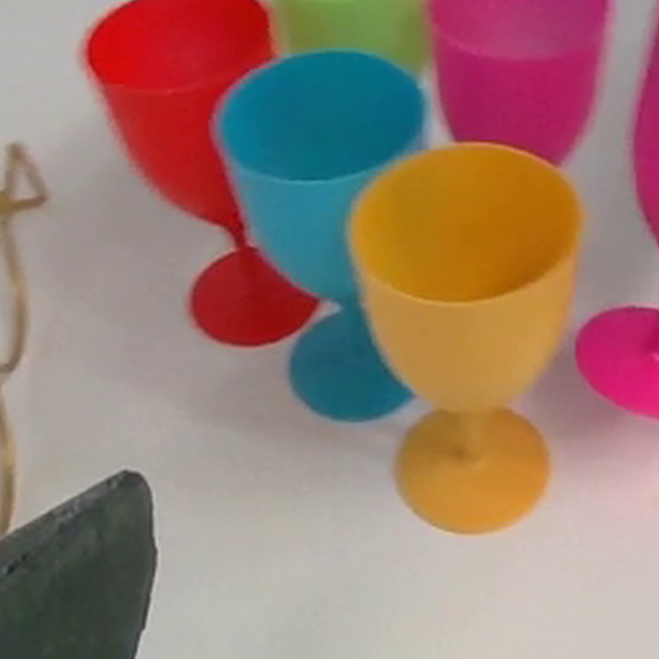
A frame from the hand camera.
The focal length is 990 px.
Suppose a straight sweep across the picture passes the yellow cup at pixel [466, 232] and then the red disc at pixel [245, 309]. Does it end on the right or left side?
Answer:
left
If this photo were flipped top to bottom, which half would the yellow cup at pixel [466, 232] appear in, right or left?
Answer:
right
